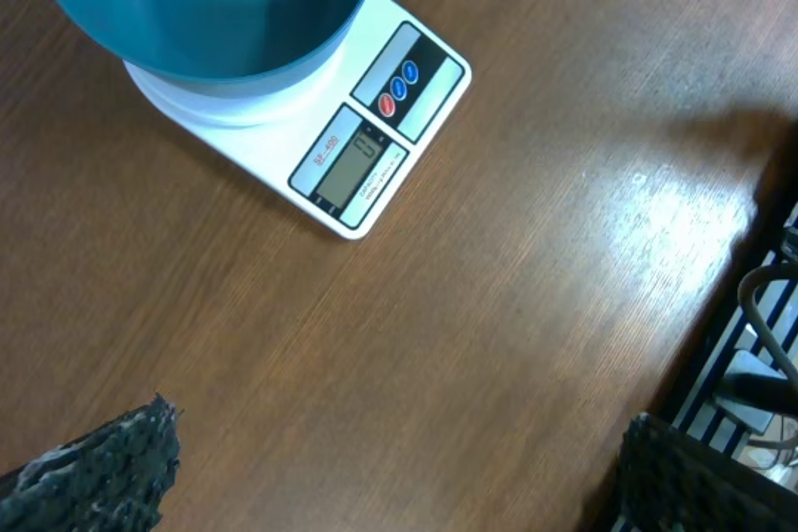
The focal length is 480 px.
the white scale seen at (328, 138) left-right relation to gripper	left
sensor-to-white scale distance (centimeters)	31.9
